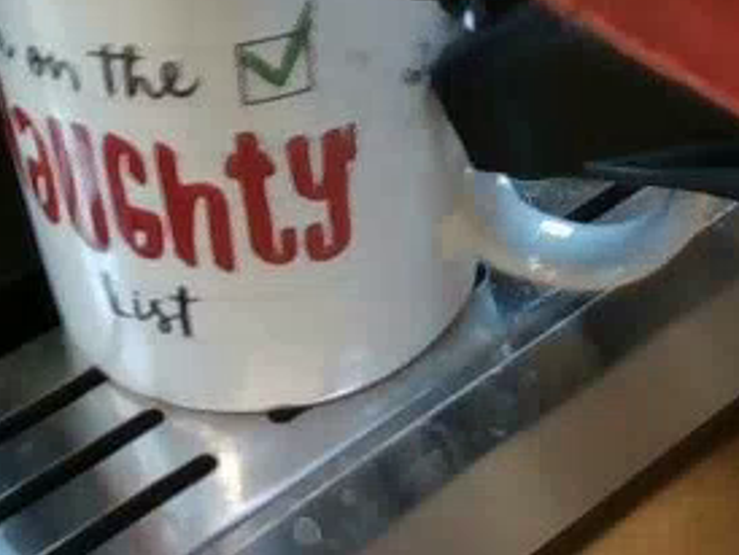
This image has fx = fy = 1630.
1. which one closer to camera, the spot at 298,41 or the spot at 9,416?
In this photo, of the spot at 298,41 and the spot at 9,416, the one closer to the camera is the spot at 298,41.
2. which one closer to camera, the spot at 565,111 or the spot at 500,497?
In this photo, of the spot at 565,111 and the spot at 500,497, the one closer to the camera is the spot at 565,111.
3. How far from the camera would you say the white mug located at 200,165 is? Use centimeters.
The estimated depth of the white mug located at 200,165 from the camera is 25.1 cm.
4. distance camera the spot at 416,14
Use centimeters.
The z-distance from the camera to the spot at 416,14 is 24.7 cm.
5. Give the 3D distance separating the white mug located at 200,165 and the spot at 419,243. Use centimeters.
The distance separating the white mug located at 200,165 and the spot at 419,243 is roughly 4.5 cm.
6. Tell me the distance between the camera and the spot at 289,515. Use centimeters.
The picture puts the spot at 289,515 at a depth of 27.2 cm.
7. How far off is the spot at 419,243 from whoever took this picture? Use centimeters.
Measured from the camera, the spot at 419,243 is 27.7 cm away.
